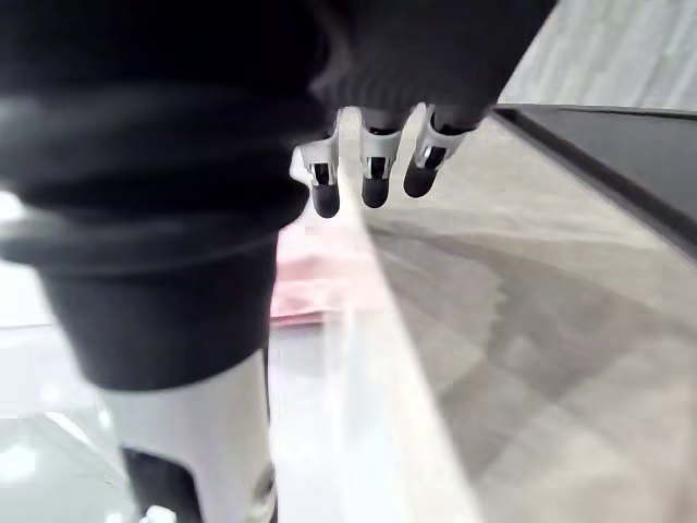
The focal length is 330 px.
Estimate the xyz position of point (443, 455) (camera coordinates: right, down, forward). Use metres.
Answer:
(0.033, 0.058, 0.106)

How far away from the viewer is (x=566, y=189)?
225 mm

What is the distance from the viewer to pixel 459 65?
0.072 meters

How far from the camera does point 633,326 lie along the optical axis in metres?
0.137

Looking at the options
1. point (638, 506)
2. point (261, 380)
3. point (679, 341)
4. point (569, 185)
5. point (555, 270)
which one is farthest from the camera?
point (569, 185)

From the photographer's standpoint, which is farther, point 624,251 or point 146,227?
point 624,251

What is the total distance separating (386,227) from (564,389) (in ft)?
0.385

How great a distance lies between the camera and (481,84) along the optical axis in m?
0.078

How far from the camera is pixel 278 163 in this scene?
0.183 feet

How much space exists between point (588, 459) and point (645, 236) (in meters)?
0.149

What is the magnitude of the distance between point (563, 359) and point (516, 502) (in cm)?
5.8

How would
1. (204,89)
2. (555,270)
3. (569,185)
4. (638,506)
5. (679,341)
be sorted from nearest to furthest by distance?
(204,89) → (638,506) → (679,341) → (555,270) → (569,185)

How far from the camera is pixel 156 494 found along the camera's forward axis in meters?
0.059

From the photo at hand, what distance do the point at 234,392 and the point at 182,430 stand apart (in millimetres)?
10

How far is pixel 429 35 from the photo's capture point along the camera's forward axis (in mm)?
64

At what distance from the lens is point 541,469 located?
0.325 ft

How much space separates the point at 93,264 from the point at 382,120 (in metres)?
0.097

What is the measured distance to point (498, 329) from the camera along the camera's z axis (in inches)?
5.39

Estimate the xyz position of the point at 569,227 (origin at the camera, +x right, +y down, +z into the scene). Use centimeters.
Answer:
(13.2, -2.7, 19.1)

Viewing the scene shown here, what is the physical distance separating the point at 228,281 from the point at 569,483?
0.112 metres

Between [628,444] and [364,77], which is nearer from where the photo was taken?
[364,77]

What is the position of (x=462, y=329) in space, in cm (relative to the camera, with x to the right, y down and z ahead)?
(5.1, 2.3, 13.8)

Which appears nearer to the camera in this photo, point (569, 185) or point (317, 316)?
point (569, 185)
